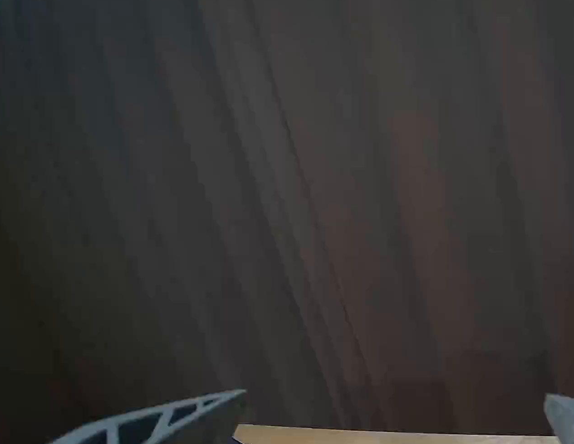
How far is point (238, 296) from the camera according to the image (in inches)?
52.29

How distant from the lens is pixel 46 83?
1.577 m

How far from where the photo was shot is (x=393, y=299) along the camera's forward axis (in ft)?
3.364

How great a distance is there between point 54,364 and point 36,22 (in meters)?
1.519

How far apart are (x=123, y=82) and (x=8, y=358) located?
1.456 metres

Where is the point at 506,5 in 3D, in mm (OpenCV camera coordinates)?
(369, -392, 721)

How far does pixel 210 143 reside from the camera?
1.221 meters

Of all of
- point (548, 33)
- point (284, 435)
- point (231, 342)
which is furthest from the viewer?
point (231, 342)

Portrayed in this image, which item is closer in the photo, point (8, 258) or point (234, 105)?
point (234, 105)

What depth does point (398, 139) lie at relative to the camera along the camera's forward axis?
3.000 feet

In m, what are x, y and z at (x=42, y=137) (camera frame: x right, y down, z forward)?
(-0.874, -0.306, 1.675)

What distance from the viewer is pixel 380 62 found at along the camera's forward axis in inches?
35.21

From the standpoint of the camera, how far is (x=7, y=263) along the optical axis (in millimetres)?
2127

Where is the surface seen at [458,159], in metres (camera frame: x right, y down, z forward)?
(0.331, -0.132, 0.848)

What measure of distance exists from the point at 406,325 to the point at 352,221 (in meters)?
0.286

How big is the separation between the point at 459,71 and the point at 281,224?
57.0 centimetres

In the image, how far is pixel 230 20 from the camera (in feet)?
3.557

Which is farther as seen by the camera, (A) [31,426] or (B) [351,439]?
(A) [31,426]

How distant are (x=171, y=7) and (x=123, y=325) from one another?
3.681 feet

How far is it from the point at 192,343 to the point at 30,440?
1.181m

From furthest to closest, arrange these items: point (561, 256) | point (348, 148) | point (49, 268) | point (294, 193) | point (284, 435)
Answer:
point (49, 268) → point (294, 193) → point (348, 148) → point (561, 256) → point (284, 435)

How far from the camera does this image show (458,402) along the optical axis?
998 mm

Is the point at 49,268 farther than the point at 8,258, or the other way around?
the point at 8,258
